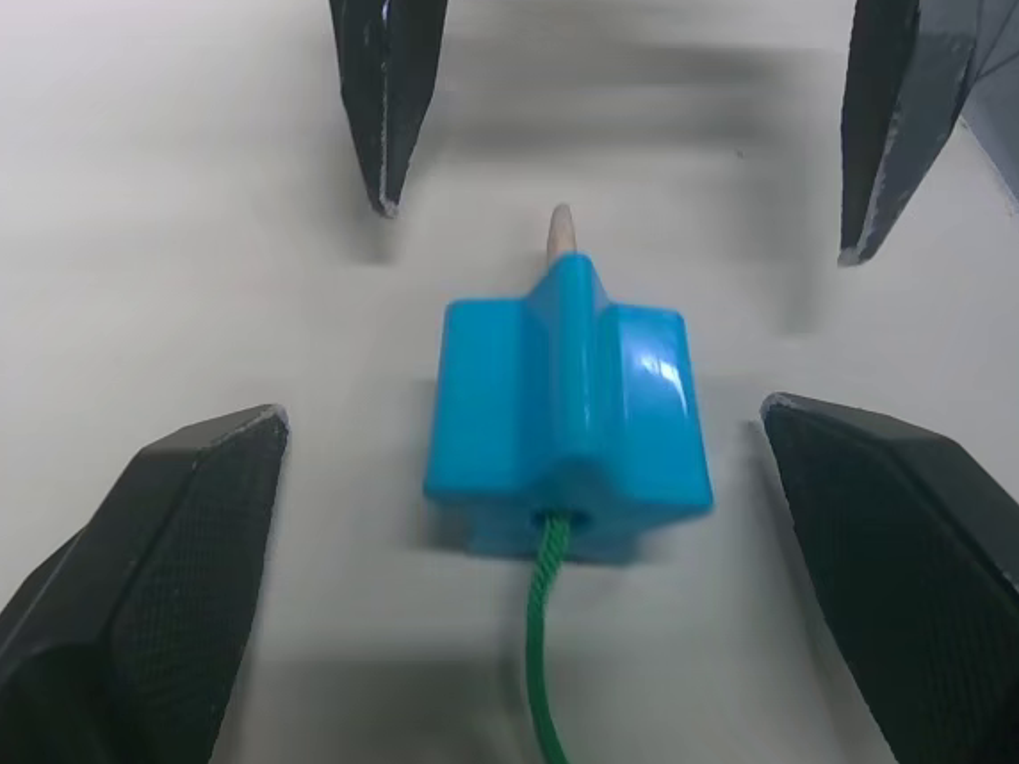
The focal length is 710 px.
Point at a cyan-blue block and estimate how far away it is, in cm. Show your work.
Position in the image: (563, 392)
Edge pixels: (437, 397), (696, 414)
Size in the image = sqrt((696 - 437)**2 + (414 - 397)**2) = 260 px
True size ~ 3.1 cm
Depth = focal length * true size / size in the image = 710 * 3.1 / 260 = 8.5 cm
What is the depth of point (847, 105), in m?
0.111
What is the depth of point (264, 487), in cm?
9.1
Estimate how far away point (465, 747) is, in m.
0.081
